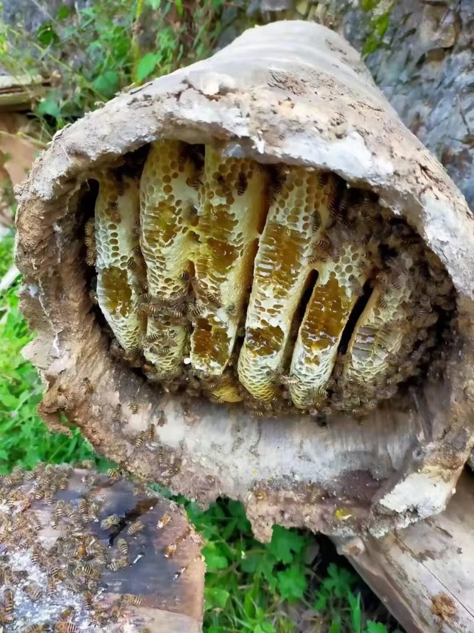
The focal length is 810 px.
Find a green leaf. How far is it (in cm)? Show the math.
Position in the image: (285, 544)
Endpoints: (266, 547), (306, 540)
Size in the image = √((306 - 266)² + (547 - 540)²) = 41 px
True size ≈ 4.0 cm
Depth = focal length · true size / size in the image = 810 · 4.0 / 41 = 79.0 cm
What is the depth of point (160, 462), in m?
0.698
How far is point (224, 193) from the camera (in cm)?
55.4
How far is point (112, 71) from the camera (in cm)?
109.2
